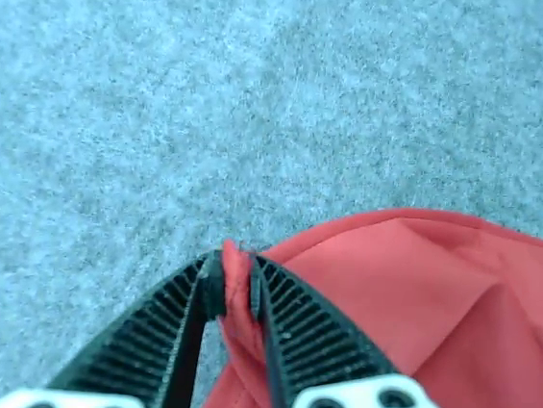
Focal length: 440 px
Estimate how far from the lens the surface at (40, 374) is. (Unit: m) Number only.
0.149
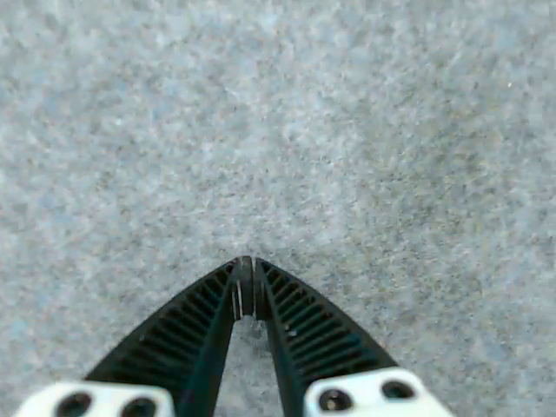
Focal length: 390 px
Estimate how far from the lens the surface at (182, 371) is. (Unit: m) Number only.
0.082
